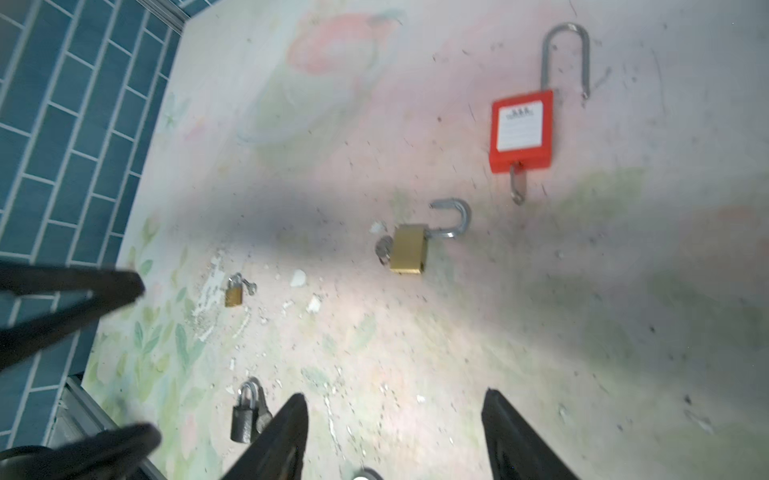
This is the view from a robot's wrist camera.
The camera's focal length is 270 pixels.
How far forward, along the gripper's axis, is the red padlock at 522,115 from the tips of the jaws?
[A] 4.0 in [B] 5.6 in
[B] 5.6 in
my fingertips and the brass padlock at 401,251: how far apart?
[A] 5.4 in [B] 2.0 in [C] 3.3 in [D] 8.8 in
[A] 5.4 in
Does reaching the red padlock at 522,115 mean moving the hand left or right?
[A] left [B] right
[B] right
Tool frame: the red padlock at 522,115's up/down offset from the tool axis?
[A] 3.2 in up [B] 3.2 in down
[A] 3.2 in up
